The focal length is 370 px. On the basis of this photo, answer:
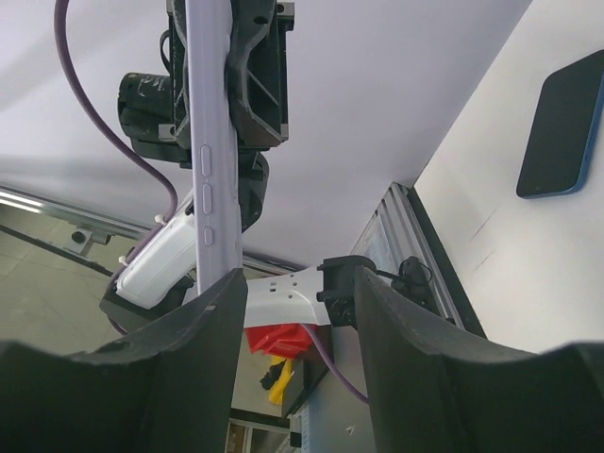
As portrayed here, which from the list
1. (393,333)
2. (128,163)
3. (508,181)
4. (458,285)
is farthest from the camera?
(128,163)

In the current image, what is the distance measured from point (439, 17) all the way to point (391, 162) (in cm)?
24.8

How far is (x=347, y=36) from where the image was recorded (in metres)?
0.554

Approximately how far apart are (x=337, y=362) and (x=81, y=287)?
8.711 ft

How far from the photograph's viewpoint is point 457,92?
1.966 feet

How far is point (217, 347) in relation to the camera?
99mm

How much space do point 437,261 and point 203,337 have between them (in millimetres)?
481

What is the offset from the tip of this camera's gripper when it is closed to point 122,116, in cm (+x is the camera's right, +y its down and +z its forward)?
(-14.0, -10.8, 13.7)

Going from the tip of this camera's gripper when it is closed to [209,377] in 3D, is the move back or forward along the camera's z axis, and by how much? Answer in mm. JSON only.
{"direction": "back", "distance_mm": 58}

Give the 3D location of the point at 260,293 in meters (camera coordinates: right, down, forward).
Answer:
(-0.055, 0.080, 0.470)

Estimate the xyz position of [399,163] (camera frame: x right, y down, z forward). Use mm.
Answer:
(183, -128, 697)

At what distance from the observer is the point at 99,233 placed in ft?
2.584

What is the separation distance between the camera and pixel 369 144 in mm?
672

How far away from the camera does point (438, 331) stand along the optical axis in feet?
0.269

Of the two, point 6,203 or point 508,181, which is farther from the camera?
point 6,203

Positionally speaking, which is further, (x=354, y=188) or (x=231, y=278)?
(x=354, y=188)

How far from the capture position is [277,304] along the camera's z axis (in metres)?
0.459

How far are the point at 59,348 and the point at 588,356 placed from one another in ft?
9.782

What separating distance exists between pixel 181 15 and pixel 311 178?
54.8 centimetres

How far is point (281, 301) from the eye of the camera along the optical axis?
0.458 meters

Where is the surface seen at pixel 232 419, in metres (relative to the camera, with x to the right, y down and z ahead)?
(-0.495, 1.326, 2.576)

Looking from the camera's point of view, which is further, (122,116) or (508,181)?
(508,181)

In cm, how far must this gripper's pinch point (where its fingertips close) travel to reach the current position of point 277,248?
70.0

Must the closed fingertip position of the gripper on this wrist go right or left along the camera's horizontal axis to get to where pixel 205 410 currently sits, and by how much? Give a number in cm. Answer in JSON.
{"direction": "left", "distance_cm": 2.2}

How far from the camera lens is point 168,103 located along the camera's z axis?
281mm

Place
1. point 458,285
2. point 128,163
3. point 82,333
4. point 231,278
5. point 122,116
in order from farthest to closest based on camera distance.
1. point 82,333
2. point 128,163
3. point 458,285
4. point 122,116
5. point 231,278

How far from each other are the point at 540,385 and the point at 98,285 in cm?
319.7
